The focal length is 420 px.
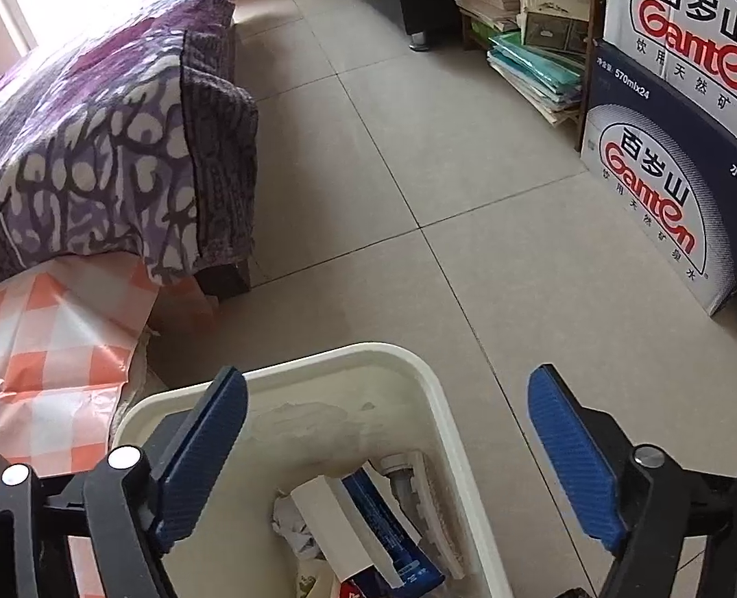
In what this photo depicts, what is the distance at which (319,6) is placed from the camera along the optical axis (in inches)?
52.83

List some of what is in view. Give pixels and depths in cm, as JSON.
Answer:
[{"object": "white foam strip", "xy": [438, 520], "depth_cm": 35.1}, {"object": "white bin", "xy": [445, 419], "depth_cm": 21.3}, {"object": "blue-and-white carton", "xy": [373, 527], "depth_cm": 36.5}]

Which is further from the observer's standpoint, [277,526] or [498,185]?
[498,185]

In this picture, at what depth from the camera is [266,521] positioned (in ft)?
1.30

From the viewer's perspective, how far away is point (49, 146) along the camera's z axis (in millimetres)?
353

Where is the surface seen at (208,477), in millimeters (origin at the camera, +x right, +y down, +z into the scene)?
(-36, 41, 85)

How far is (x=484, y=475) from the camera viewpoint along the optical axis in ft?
1.40

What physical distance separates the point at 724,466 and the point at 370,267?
0.56 metres

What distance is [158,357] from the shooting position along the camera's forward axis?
59.2cm

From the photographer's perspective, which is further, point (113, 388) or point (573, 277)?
point (573, 277)

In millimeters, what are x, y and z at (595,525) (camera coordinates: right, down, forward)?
(44, 47, 67)

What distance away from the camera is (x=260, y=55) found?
1.15 metres

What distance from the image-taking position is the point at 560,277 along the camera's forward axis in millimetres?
539

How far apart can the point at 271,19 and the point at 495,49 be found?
1.11 metres

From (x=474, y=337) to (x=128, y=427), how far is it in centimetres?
40.5

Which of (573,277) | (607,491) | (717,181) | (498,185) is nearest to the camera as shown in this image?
(607,491)

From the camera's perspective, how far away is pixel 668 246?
49.3cm

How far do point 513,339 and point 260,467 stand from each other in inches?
13.12
